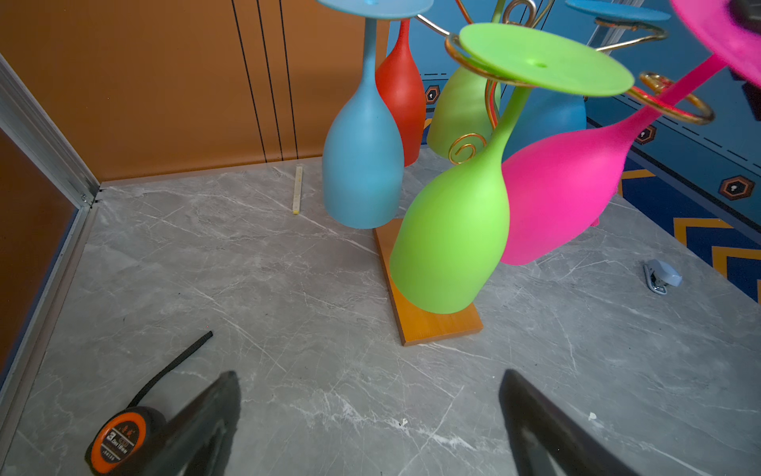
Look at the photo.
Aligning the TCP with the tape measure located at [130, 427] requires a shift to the left.
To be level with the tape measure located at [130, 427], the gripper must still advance 9.7 cm.
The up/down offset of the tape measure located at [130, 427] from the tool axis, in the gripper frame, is 19.1 cm down.
